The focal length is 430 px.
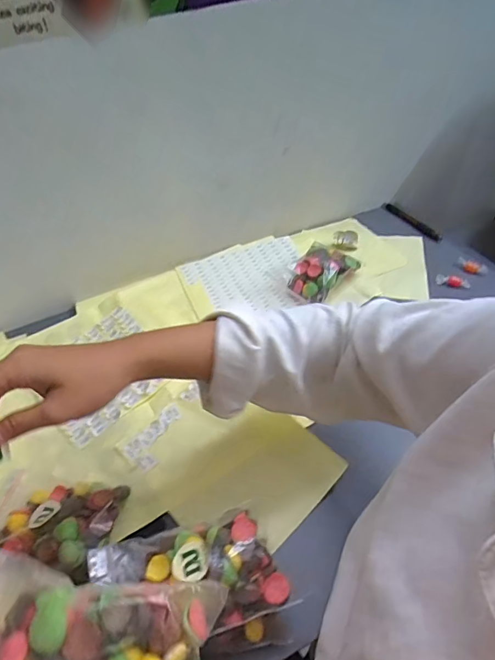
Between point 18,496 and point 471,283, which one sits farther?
point 471,283

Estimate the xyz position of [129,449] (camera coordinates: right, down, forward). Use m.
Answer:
(-0.128, 0.129, 0.466)

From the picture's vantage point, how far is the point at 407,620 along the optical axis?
0.801 feet

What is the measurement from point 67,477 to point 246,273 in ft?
1.230

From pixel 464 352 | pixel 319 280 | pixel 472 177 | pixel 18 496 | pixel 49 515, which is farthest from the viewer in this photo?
pixel 472 177

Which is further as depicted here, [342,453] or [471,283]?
[471,283]

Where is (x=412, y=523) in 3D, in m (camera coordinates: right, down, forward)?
(0.101, 0.118, 0.264)

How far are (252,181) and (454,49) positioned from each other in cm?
35.7

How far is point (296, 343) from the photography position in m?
0.354

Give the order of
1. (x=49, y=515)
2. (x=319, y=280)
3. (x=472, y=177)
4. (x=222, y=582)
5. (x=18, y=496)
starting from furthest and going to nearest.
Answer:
(x=472, y=177), (x=319, y=280), (x=18, y=496), (x=49, y=515), (x=222, y=582)

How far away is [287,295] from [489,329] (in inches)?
14.26

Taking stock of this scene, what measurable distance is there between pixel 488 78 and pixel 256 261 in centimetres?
41.2

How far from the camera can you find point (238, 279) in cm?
65.7

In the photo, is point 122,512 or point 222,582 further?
point 122,512

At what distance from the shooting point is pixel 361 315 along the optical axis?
358 mm

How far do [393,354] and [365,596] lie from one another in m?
0.161

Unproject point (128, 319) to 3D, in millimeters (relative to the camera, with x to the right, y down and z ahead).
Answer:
(-165, -14, 593)

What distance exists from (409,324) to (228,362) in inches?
5.44

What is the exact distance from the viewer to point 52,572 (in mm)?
366

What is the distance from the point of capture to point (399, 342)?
0.313m

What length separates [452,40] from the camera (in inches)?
17.42

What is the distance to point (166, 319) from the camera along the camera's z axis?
0.604 m

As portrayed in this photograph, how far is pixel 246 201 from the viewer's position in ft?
2.679
